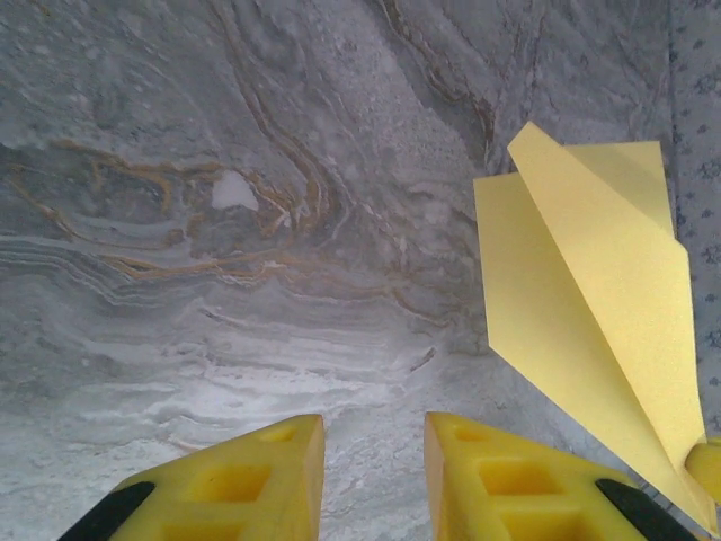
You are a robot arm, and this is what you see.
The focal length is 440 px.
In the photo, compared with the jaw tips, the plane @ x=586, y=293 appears higher.
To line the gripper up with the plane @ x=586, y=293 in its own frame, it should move 105mm to the right and 31mm down.
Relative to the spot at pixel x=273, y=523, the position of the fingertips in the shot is higher.
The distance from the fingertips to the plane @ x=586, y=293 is 164mm.
